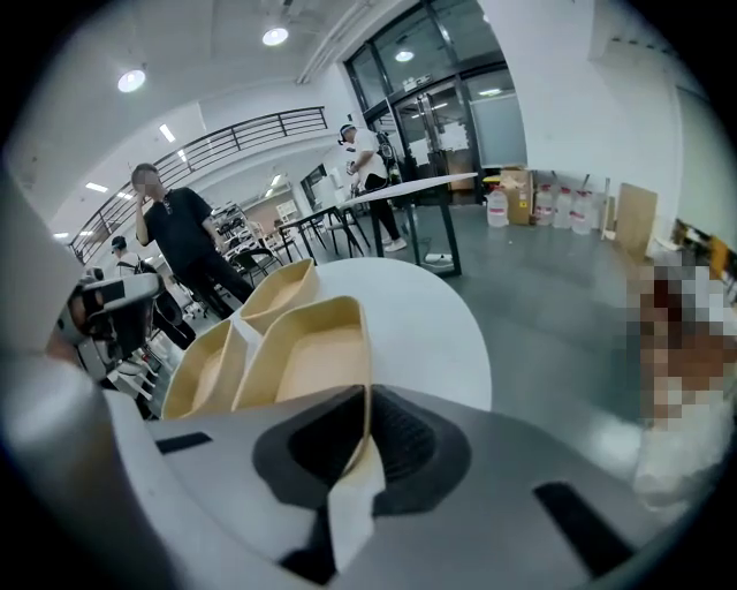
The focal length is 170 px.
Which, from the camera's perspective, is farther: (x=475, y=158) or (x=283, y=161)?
(x=283, y=161)

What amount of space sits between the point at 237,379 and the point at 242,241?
4821 mm

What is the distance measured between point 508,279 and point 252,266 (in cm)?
280.6

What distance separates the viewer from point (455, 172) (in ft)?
9.33

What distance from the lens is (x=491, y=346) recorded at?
0.81 metres

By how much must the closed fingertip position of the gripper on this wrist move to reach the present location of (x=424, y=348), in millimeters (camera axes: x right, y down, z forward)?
(63, 0, 68)

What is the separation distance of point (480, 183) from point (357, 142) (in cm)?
255.9

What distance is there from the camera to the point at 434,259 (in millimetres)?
1606

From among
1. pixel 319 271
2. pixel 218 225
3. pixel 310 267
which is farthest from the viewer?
pixel 218 225

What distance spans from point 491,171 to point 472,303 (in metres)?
3.08

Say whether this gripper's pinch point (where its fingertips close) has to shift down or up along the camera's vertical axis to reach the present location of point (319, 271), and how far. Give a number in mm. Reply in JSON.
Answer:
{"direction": "up", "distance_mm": 118}

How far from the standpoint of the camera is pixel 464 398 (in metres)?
0.12

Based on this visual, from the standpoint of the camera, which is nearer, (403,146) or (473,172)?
(473,172)

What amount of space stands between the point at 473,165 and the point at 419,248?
2351mm

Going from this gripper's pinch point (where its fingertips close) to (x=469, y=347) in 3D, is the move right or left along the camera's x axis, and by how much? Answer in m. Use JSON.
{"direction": "right", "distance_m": 0.105}

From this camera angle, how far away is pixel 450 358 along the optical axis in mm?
155

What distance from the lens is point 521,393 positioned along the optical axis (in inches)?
22.65

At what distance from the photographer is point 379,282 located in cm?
29.6

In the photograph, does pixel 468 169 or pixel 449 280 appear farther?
pixel 468 169

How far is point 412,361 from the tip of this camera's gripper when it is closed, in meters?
0.08

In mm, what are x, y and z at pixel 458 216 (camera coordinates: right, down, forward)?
(1497, -1396, 2615)

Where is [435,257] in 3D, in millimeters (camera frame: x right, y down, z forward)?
(635, -397, 1617)

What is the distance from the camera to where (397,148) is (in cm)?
324.6

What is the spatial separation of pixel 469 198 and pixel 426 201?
3.064 feet

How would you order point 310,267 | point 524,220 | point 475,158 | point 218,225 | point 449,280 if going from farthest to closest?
point 218,225 > point 475,158 > point 524,220 > point 449,280 > point 310,267

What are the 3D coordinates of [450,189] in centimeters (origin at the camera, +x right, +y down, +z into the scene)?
(169.7, -230.4, 315.2)

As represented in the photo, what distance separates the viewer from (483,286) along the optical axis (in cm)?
118.2
